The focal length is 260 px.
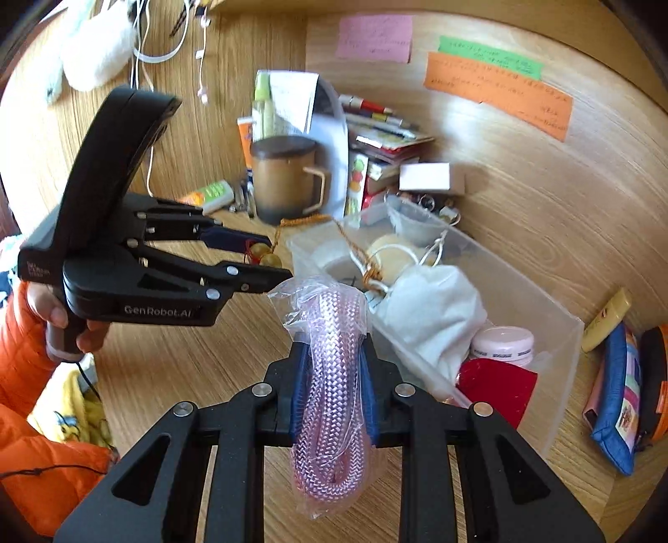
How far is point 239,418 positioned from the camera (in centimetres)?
6.3

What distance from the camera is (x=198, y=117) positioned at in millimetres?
308

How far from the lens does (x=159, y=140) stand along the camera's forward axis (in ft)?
0.942

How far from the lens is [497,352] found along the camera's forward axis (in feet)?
0.513

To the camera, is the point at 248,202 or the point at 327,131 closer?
the point at 327,131

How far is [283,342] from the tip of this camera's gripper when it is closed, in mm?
105

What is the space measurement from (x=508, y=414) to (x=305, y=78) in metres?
0.354

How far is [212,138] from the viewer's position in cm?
34.9

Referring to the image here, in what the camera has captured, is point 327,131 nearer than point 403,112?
Yes

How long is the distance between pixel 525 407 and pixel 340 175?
0.318 metres

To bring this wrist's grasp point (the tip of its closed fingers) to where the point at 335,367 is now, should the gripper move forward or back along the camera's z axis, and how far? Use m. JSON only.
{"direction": "back", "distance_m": 0.034}

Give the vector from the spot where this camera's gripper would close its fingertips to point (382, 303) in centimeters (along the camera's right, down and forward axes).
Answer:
(3.6, -1.9, 5.0)

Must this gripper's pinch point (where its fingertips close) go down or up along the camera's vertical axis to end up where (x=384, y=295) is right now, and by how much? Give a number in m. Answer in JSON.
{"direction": "up", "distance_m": 0.025}

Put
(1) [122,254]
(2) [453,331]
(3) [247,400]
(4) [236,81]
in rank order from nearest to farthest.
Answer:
(3) [247,400]
(1) [122,254]
(2) [453,331]
(4) [236,81]

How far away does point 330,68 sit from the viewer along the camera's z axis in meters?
0.343

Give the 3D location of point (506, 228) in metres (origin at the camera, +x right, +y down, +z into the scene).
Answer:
(0.242, -0.070, 0.288)

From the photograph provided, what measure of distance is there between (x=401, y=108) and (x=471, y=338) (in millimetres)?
327

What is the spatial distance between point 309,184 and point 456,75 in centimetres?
25.4

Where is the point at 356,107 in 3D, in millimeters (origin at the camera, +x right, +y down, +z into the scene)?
(39, -249, 315)

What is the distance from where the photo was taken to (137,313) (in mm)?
85

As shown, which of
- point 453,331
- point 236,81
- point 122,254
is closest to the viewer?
point 122,254

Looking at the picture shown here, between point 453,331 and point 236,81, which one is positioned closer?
point 453,331

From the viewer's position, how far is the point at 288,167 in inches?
11.20

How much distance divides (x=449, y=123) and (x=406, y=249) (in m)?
0.212

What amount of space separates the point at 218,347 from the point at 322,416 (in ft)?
0.521

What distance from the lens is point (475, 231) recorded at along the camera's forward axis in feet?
1.070

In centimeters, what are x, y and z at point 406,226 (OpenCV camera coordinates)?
(9.2, -6.4, 29.8)
